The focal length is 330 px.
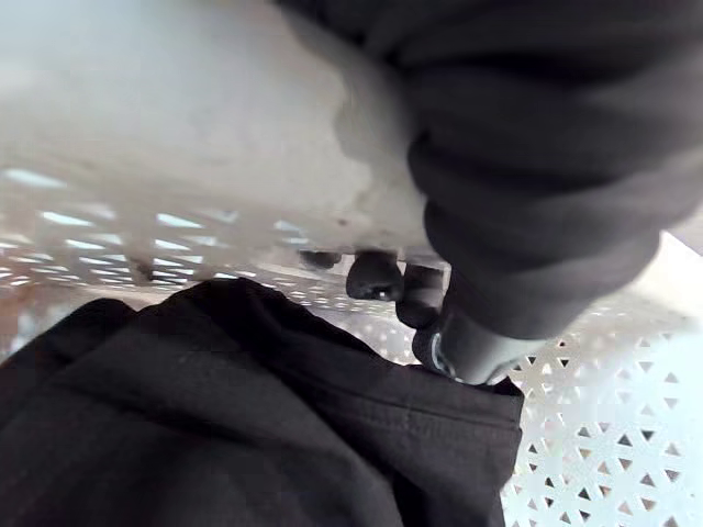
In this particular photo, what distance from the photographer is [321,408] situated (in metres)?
0.10

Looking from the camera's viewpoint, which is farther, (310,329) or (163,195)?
(310,329)

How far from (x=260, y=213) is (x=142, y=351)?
0.05 metres

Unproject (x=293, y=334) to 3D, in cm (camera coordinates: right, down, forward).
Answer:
(-2.0, 1.7, 9.9)

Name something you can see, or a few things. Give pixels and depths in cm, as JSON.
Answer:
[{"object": "black garment", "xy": [220, 427], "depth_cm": 7.7}]

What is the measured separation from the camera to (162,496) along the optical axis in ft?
0.21

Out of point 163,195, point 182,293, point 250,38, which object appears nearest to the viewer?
point 250,38

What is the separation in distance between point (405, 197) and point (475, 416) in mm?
79

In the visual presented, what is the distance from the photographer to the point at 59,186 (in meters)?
0.07

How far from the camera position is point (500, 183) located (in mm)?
53

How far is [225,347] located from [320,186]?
0.166 ft

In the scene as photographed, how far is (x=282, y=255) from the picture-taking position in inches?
4.33

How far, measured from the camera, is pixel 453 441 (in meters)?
0.10

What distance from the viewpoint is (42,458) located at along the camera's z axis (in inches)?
2.53

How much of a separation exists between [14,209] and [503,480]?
161 mm

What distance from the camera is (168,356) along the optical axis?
83mm

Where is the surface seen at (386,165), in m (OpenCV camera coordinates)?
(0.005, -0.022, 0.064)

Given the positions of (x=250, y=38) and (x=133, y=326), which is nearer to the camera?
(x=250, y=38)
